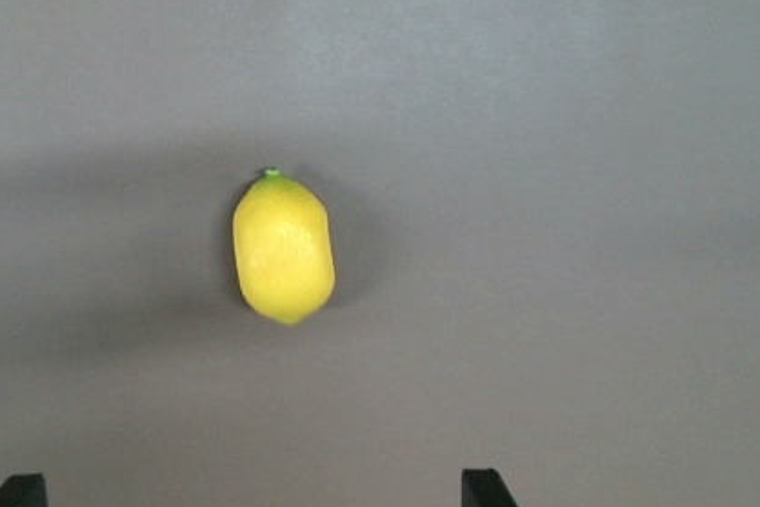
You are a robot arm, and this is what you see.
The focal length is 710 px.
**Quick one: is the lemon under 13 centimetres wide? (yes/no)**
yes

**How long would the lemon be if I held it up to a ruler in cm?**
9.4

